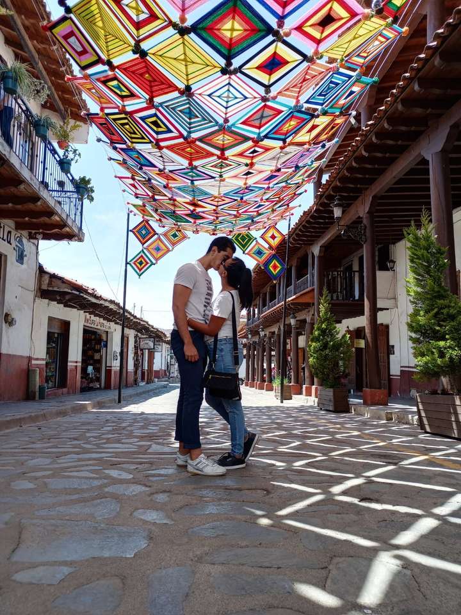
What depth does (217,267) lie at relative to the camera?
13.0 feet

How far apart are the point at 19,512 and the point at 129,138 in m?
6.79

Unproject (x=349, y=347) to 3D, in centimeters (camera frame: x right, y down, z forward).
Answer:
(287, 97, 1156)

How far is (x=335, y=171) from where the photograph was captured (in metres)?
11.1

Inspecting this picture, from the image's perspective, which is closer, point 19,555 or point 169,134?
point 19,555

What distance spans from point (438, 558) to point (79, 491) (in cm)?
212

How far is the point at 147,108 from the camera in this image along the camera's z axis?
7.26 metres

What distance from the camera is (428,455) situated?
4668 millimetres

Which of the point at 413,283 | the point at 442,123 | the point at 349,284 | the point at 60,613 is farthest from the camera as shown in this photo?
the point at 349,284

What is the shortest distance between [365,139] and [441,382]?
4.99 m

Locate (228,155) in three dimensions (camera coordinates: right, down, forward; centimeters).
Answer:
(-3, -270, 848)

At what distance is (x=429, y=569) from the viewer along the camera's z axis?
6.02ft

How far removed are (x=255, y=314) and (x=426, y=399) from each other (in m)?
28.2

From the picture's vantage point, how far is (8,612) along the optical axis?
149 centimetres

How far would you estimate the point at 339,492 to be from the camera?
307cm

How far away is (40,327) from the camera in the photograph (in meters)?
13.5

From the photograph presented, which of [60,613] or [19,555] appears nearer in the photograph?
[60,613]

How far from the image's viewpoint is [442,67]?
6777 millimetres

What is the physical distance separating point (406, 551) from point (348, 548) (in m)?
0.24

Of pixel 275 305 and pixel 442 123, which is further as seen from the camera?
pixel 275 305

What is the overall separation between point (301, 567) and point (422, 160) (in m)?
9.32

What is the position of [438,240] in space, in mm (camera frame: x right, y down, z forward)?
(3275, -1055, 7535)

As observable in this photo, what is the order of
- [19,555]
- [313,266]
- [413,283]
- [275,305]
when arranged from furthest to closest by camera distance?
[275,305], [313,266], [413,283], [19,555]
